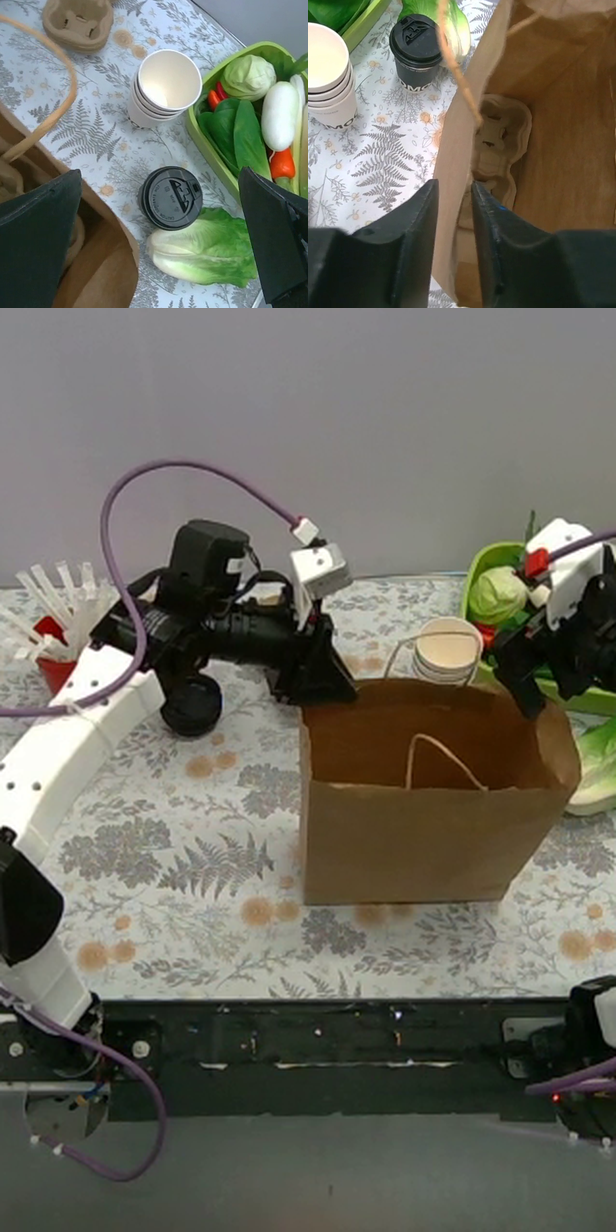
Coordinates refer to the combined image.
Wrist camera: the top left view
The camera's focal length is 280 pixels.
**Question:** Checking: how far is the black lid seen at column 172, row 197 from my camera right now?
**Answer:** 15.1in

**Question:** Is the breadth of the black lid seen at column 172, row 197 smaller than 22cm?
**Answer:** yep

